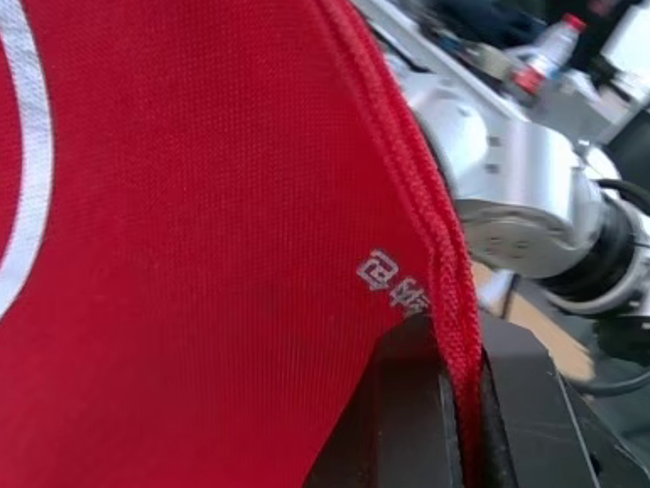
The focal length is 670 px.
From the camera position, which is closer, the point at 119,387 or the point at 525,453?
the point at 525,453

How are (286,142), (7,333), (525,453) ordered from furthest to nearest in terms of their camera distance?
(7,333)
(286,142)
(525,453)

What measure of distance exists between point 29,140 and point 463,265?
7.6 centimetres

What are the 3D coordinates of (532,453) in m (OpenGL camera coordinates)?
(0.020, -0.021, -0.062)

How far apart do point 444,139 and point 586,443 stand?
0.650 ft

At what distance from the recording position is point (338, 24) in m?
0.083

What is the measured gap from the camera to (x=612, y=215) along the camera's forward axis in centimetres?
30.3

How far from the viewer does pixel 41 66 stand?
107mm

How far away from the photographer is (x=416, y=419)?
0.218 feet

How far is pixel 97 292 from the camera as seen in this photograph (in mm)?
120

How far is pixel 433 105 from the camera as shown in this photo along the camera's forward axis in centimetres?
25.6

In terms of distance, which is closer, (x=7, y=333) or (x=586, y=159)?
(x=7, y=333)

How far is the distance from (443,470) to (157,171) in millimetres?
66

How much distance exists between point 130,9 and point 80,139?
0.072 ft

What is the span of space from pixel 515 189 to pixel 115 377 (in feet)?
0.621

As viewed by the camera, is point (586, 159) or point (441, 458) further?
point (586, 159)

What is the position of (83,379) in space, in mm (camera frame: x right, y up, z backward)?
(-45, -26, -127)

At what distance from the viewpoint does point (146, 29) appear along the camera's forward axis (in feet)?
0.334

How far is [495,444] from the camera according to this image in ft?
0.215

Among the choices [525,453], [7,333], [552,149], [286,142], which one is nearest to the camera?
[525,453]

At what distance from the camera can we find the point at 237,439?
0.120 metres

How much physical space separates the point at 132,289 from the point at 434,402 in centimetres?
6.6

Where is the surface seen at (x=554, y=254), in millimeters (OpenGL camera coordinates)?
(105, -5, -295)
